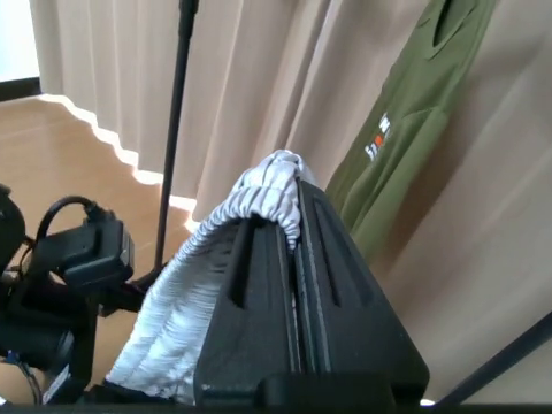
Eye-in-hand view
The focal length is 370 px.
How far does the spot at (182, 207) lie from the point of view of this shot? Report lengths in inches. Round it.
50 inches

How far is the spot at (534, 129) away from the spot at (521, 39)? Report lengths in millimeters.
139 millimeters

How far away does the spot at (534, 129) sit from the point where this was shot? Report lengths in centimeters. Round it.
60 centimeters

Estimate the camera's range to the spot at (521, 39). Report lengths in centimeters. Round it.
56 centimeters

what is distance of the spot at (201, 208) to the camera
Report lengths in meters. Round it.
1.18 meters

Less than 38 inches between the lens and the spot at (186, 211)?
no

